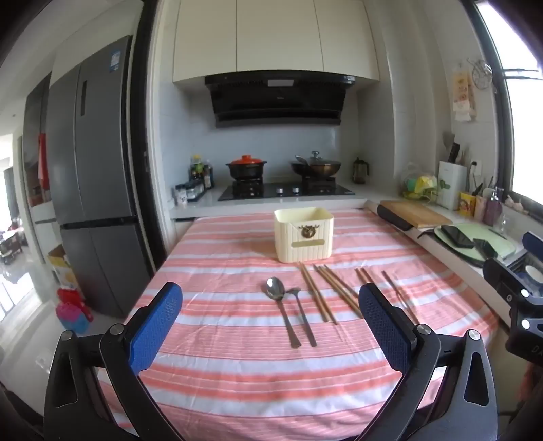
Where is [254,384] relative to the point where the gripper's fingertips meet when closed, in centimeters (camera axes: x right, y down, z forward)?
(-2.3, 20.8, 12.1)

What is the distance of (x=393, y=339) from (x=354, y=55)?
4.781 feet

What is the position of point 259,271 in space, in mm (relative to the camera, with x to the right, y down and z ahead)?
(-28, 129, 562)

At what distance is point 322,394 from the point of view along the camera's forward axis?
0.736 ft

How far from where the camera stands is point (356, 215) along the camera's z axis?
0.94 m

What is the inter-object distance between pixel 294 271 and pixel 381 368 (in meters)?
0.35

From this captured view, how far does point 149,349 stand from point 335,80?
4.475 feet

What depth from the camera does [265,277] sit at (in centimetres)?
53.5

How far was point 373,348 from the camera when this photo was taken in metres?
0.29

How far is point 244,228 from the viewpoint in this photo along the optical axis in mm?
855

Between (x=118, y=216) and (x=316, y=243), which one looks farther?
(x=118, y=216)

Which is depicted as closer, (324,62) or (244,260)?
(244,260)

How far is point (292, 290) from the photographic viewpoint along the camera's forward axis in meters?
0.47

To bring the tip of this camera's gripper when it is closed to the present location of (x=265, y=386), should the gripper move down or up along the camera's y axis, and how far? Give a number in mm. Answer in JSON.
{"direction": "down", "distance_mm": 210}

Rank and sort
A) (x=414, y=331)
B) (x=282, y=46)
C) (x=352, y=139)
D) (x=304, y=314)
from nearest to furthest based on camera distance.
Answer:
1. (x=414, y=331)
2. (x=304, y=314)
3. (x=282, y=46)
4. (x=352, y=139)

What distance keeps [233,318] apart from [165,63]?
4.060 feet

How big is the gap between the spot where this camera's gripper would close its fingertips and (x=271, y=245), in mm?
575

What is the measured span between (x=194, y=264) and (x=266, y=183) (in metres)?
0.99

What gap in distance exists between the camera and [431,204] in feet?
2.91

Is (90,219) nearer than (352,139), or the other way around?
(90,219)

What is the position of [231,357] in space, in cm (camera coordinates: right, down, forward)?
(-6.5, 22.8, 30.4)

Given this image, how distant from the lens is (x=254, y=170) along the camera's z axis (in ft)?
3.92

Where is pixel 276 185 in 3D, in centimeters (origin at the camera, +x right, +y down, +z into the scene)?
(4.5, -26.1, 139.4)

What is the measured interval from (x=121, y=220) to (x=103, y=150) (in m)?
0.40

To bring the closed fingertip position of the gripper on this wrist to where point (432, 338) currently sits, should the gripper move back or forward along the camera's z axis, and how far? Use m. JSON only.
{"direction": "back", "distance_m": 0.074}

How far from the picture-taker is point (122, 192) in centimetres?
88.5

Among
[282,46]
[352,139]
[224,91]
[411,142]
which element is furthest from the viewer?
[352,139]
